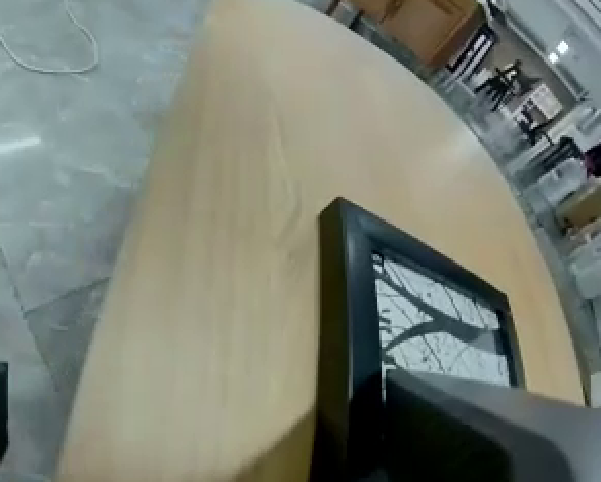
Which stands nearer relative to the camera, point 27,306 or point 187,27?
point 27,306

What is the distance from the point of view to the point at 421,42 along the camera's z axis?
1.255m

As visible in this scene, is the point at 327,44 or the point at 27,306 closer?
the point at 327,44

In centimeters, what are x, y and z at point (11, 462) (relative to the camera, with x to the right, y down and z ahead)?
(-37.8, 34.6, 26.5)

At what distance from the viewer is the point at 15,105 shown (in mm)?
479

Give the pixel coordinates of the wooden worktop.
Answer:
(224, 179)

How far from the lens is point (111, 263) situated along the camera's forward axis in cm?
49.5

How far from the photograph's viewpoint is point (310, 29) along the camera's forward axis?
12.74 inches

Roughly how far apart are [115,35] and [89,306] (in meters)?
0.970

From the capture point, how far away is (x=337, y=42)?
1.149 ft

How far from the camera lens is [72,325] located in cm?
40.8

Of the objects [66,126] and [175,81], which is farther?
[175,81]

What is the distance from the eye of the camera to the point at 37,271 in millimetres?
399

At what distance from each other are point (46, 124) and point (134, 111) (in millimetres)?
243

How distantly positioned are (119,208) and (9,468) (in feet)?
1.681

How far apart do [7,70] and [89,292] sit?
681 millimetres

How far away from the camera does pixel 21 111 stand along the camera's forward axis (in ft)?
1.588

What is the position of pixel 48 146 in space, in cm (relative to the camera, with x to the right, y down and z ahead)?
(-53.5, -20.8, 49.8)
